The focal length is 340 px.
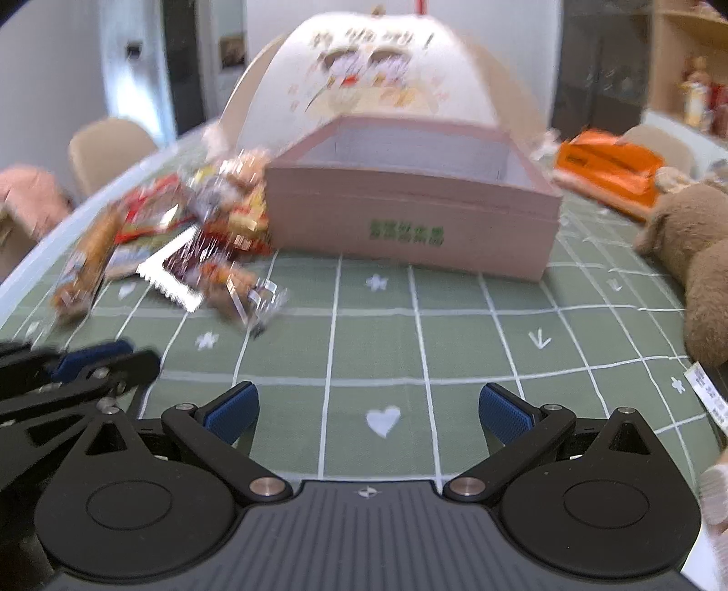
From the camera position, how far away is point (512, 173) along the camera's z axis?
303mm

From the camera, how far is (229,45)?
9.587 feet

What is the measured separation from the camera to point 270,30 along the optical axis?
1347 mm

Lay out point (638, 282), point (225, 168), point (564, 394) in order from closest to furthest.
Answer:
1. point (564, 394)
2. point (638, 282)
3. point (225, 168)

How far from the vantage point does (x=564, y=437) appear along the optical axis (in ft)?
0.231

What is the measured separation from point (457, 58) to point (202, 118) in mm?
3908

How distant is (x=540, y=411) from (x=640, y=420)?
0.032 metres

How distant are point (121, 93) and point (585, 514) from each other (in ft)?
10.011

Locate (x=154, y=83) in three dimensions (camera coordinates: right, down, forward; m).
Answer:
(-1.894, -1.989, 2.055)

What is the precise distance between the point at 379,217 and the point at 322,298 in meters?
0.064

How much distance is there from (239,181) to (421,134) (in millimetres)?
202

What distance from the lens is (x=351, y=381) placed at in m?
0.161

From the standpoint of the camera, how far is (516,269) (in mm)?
219

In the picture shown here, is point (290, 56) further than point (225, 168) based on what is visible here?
Yes

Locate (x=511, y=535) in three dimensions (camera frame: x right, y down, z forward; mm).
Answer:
(23, 37, 43)

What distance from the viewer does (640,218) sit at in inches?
12.11

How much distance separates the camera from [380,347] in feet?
0.582

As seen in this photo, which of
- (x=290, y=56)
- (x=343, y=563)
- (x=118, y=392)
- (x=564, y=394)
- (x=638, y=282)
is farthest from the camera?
(x=290, y=56)

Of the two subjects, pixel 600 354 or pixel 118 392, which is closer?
pixel 118 392

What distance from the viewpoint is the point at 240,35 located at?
285.8 cm

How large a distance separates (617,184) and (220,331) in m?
0.439

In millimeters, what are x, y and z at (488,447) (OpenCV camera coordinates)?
(52, 61, 133)

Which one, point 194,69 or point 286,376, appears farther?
point 194,69
